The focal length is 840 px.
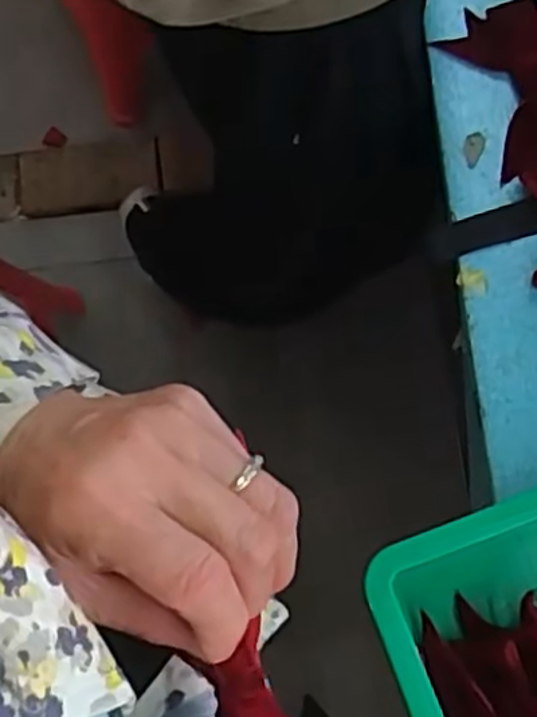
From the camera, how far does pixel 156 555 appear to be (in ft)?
0.759

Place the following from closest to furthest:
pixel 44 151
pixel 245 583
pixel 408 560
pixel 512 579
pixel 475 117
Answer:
pixel 245 583 → pixel 408 560 → pixel 512 579 → pixel 475 117 → pixel 44 151

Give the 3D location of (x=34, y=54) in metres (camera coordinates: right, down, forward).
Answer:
(-0.446, -0.580, 1.613)

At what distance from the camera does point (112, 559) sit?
9.27 inches

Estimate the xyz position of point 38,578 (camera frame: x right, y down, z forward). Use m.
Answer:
(-0.059, 0.057, 0.219)

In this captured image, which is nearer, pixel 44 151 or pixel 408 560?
pixel 408 560

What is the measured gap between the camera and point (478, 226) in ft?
1.890

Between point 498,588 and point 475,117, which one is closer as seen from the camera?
point 498,588

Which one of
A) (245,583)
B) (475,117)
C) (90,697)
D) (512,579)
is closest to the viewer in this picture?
(90,697)

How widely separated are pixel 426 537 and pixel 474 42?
0.370 metres

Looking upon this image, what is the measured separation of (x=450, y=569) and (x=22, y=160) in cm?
116.1

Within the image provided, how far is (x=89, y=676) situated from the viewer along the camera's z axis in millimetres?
211

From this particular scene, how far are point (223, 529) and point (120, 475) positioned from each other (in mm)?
34

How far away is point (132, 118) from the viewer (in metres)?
1.460

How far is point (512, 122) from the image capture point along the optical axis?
0.587 m

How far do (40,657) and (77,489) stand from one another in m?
0.048

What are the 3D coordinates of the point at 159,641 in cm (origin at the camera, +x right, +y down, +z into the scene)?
(-3.4, 8.9, 26.8)

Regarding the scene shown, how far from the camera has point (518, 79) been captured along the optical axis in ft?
1.957

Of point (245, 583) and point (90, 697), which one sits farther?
point (245, 583)

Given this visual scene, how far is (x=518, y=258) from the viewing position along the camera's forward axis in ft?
1.861

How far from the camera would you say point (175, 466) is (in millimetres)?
248

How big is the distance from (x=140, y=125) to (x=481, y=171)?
99.0 cm

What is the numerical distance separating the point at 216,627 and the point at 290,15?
1.310ft
